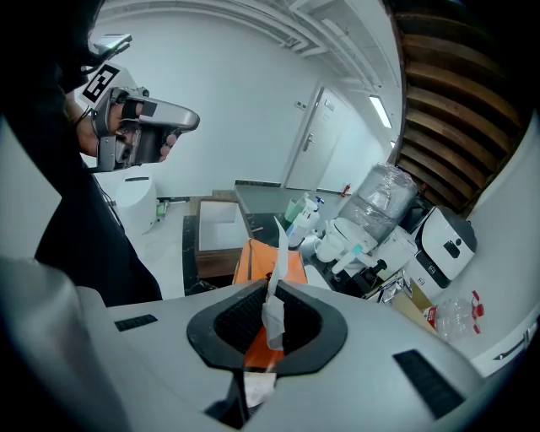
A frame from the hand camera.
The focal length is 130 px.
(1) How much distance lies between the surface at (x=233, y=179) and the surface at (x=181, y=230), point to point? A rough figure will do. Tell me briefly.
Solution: Just about 107 centimetres.
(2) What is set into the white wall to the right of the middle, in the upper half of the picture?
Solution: A white door
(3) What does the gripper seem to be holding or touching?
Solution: It seems to be holding a thin, white, tissue-like strip.
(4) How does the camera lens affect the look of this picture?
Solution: The wide fisheye lens bends straight lines and leaves the corners dark.
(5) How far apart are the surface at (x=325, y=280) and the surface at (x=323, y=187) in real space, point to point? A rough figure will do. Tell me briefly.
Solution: The distance is about 303 centimetres.
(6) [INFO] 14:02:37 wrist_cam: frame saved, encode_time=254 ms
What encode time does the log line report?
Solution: The log line reports an encode time of 254 ms.
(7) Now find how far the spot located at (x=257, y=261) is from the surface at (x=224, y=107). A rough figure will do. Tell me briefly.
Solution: Straight line: 185 centimetres.
